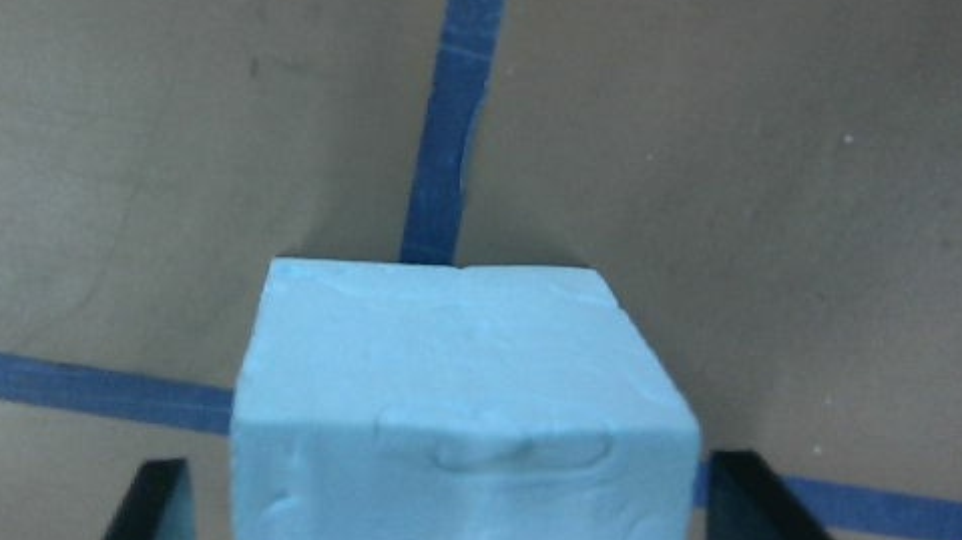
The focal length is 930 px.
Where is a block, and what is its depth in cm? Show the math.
Position in the image: (466, 446)
Edges: (231, 443), (697, 443)
Size in pixels = 697 - 231 = 466 px
Actual size: about 5.9 cm
Distance = focal length * actual size / size in pixels = 930 * 5.9 / 466 = 11.8 cm
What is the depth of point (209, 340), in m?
0.18
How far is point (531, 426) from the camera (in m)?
0.12
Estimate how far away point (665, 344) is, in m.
0.18
